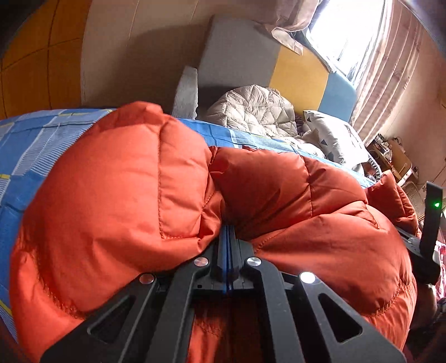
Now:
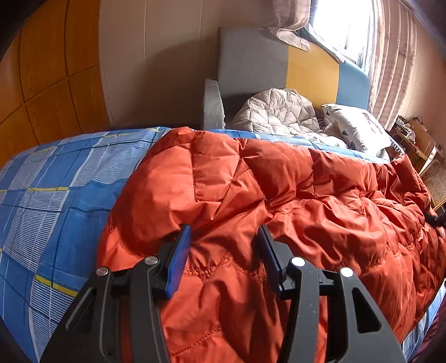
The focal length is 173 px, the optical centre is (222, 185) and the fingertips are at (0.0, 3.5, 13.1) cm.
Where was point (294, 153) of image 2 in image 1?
[284, 160]
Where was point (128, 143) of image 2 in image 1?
[78, 126]
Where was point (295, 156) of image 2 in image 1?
[285, 164]
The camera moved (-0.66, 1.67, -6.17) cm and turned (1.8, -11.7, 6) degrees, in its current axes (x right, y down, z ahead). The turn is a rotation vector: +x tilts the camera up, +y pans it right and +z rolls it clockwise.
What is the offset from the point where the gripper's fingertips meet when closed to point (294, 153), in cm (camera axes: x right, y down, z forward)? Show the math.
Match in image 1: (284, 160)
Lens distortion: too large to triangulate
Estimated depth ~ 16.8 cm
Right of the camera ~ 7.5 cm
Down from the camera ~ -3.4 cm
From the fingertips = (right, down, depth) - fingertips = (7.5, -3.4, 16.8) - (0.0, 3.5, 13.1) = (7.5, -6.9, 3.7) cm
Between the fingers? no
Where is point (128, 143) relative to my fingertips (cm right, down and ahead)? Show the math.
Match in image 1: (78, 126)
Lens distortion: too large to triangulate
Estimated depth ~ 28.9 cm
Right of the camera ~ -18.0 cm
Down from the camera ~ -8.0 cm
From the fingertips = (right, down, depth) - fingertips = (-18.0, -8.0, 28.9) - (0.0, 3.5, 13.1) = (-18.0, -11.5, 15.8) cm
Between the fingers? no
